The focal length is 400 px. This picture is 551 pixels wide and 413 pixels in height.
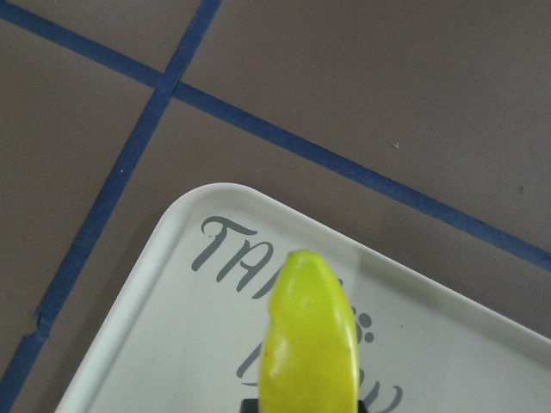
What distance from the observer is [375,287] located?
20.9 cm

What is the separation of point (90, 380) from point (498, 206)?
230 millimetres

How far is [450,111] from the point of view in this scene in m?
0.232

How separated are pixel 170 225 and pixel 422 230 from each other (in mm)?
134

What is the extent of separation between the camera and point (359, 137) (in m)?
0.223

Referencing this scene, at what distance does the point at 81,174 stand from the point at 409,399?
0.659 feet

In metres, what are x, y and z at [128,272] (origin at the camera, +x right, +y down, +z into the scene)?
(-0.072, 0.031, 0.197)

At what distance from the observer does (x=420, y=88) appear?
0.761 feet

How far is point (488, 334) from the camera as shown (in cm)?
21.2

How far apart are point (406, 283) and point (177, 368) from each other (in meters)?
0.122

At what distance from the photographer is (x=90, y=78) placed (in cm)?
20.9

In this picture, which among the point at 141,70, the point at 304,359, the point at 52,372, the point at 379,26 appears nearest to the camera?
the point at 304,359

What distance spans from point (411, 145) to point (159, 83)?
0.466ft

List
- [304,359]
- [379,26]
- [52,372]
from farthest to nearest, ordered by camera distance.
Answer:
[379,26], [52,372], [304,359]

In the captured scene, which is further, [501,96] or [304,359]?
[501,96]

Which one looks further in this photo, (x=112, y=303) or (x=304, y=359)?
(x=112, y=303)

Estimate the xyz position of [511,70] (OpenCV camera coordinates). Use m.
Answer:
(0.143, -0.083, 0.241)

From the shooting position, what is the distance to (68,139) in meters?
0.203

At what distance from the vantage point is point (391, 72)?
23.1 centimetres

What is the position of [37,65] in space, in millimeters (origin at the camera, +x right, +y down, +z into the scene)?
(-124, -74, 207)

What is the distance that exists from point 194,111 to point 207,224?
61mm

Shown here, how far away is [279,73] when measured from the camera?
0.730 ft
